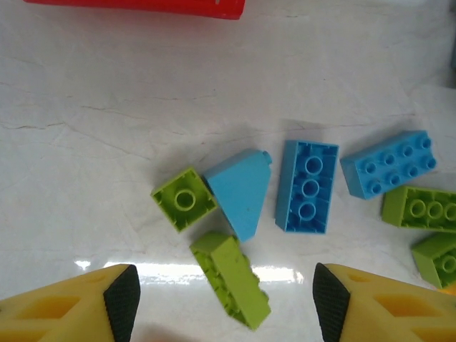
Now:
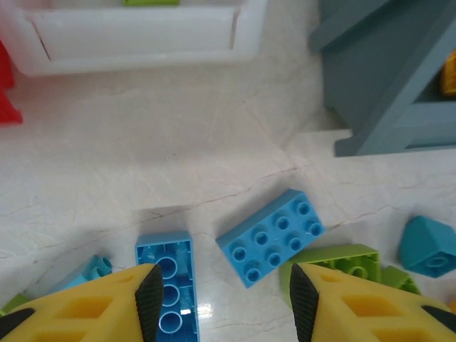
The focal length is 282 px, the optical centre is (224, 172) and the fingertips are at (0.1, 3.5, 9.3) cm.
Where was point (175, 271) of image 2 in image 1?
[320, 169]
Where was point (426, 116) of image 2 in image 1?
out of view
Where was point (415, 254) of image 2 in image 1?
out of view
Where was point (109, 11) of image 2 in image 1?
out of view
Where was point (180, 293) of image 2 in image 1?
[319, 189]
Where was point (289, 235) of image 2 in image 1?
[409, 164]
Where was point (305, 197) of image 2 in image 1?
[427, 135]
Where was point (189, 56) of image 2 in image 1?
out of view
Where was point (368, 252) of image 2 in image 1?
out of view
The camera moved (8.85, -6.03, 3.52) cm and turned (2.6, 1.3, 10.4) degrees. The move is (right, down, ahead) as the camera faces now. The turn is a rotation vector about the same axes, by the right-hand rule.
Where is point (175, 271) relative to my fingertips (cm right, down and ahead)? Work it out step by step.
In image 1: (320, 169)
Lens distortion: small
Corrected for the turn = (320, 169) rotated by (-2.6, -1.3, -10.4) degrees = (312, 165)
Shift in x = 312 − 175 = 137 px
Pixels from centre = 312 − 224 = 88 px
Depth = (focal length × move right − pixels from centre × move ahead) / shift = (282 × 8.85 − 88 × 3.52) / 137 = (2495.7 − 309.76) / 137 = 2185.94 / 137 = 16.0 cm
Right of the camera = (x − centre x) × depth / focal length = (175 − 224) × 16.0 / 282 = -2.8 cm
Down from the camera = (y − centre y) × depth / focal length = (271 − 172) × 16.0 / 282 = 5.6 cm
From the fingertips = (right, down, depth) − fingertips = (-2.8, 5.6, 16.0) − (0.1, 3.5, 9.3) = (-2.9, 2.1, 6.7) cm
Between the fingers? no
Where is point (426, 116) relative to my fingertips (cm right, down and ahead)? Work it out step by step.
In image 1: out of view, so can't triangulate
Estimated depth ≈ 14.5 cm
Right of the camera = (x − centre x) × depth / focal length = (426 − 224) × 14.5 / 282 = 10.4 cm
Down from the camera = (y − centre y) × depth / focal length = (116 − 172) × 14.5 / 282 = -2.9 cm
From the fingertips = (right, down, depth) − fingertips = (10.4, -2.9, 14.5) − (0.1, 3.5, 9.3) = (10.3, -6.4, 5.2) cm
Between the fingers? no
